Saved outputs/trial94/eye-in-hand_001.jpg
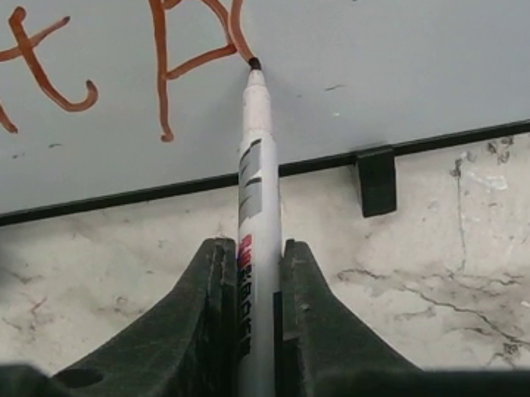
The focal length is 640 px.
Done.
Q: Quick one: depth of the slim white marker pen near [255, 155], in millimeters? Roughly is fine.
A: 161 millimeters
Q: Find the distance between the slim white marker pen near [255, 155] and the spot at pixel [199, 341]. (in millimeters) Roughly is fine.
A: 75 millimeters
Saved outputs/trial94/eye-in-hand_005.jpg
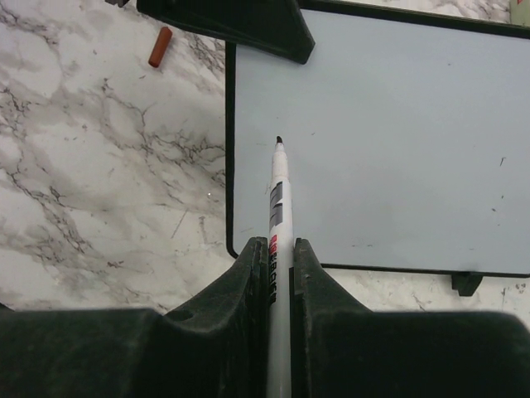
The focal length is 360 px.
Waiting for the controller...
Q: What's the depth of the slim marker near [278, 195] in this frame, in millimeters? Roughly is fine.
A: 161 millimeters
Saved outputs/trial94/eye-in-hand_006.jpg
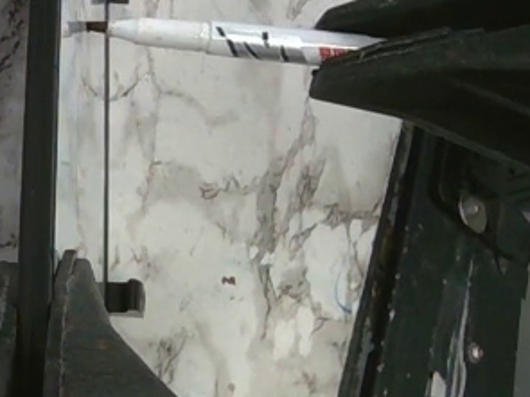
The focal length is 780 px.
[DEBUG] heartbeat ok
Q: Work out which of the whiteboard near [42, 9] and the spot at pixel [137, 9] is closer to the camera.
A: the whiteboard near [42, 9]
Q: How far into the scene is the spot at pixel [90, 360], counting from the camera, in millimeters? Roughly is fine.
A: 95 millimeters
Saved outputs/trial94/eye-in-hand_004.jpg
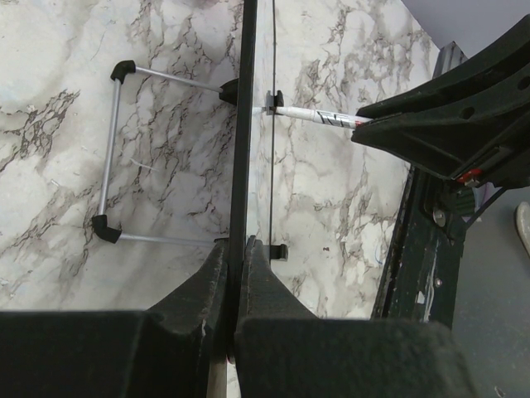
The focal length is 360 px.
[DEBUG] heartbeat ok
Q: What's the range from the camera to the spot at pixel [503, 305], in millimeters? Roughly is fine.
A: 597 millimeters
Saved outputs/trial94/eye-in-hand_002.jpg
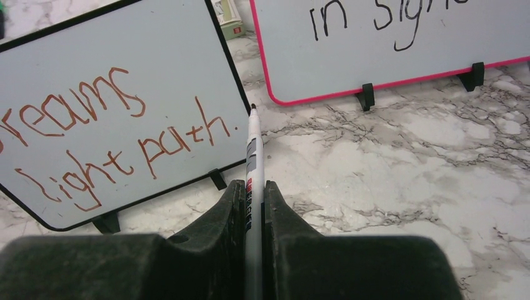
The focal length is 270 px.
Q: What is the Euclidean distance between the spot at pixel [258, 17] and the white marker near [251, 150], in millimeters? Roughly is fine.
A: 241 millimeters
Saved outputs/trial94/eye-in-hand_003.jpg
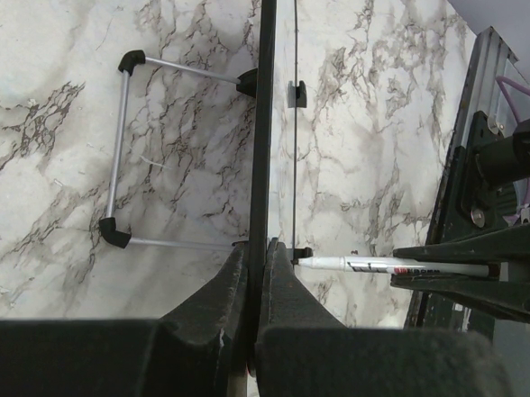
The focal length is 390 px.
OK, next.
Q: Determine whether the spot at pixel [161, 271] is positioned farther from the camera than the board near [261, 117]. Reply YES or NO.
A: YES
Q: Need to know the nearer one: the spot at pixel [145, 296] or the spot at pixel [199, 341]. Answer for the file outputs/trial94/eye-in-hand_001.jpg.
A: the spot at pixel [199, 341]
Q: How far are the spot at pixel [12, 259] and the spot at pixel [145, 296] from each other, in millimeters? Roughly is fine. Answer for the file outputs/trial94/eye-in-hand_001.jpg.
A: 54 millimeters
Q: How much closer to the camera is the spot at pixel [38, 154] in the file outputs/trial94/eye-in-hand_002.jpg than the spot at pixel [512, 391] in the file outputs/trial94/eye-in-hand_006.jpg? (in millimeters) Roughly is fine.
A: 280 millimeters
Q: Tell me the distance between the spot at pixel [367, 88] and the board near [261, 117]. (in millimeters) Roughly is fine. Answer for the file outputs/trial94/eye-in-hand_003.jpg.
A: 379 millimeters
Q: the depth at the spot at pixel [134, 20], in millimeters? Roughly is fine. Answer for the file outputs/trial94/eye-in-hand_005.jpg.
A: 391 millimeters
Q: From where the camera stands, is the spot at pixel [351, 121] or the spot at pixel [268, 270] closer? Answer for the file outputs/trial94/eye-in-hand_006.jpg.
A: the spot at pixel [268, 270]
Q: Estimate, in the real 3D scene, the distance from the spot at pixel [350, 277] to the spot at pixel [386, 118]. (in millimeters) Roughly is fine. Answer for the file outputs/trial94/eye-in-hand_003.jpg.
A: 211 millimeters
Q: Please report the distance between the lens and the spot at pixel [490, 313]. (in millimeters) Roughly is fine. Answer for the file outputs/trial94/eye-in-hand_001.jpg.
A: 246 millimeters
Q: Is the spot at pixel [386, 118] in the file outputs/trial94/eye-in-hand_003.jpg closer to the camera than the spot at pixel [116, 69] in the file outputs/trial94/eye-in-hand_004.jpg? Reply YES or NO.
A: NO
